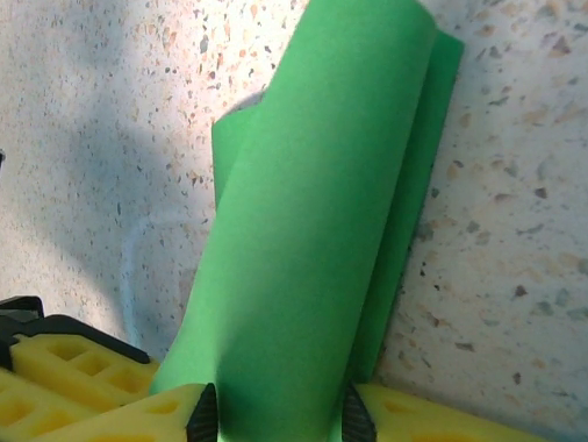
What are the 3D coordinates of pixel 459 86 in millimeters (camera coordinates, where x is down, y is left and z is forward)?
(-22, -27, 77)

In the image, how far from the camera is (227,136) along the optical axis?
4.72 inches

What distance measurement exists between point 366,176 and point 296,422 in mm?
50

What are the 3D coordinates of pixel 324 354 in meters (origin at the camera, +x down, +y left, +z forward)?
(0.025, -0.006, 0.086)

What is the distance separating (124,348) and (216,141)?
2.81 inches

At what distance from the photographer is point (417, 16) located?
7.4 cm

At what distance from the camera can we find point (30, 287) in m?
0.321

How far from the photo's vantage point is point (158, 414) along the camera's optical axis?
0.074 metres

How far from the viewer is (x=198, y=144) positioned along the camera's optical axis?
0.137m

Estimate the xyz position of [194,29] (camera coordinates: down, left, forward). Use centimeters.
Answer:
(-5.6, 2.9, 13.3)

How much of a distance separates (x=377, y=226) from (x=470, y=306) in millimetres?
21

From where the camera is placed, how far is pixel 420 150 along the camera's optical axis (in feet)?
0.268

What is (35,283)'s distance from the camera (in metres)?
0.308

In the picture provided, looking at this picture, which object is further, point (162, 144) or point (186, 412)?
point (162, 144)

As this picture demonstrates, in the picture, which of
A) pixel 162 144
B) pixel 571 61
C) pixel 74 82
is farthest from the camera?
pixel 74 82

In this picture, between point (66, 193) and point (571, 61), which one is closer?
point (571, 61)

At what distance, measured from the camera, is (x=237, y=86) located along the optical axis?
12.1cm

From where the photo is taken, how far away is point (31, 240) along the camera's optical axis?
0.305m

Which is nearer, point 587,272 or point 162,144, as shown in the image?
point 587,272

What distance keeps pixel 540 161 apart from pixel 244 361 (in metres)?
0.062

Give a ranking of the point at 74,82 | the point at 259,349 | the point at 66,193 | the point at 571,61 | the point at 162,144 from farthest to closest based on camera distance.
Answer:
the point at 66,193, the point at 74,82, the point at 162,144, the point at 259,349, the point at 571,61

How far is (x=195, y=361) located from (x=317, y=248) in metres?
0.039

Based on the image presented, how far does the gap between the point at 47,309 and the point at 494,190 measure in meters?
0.302
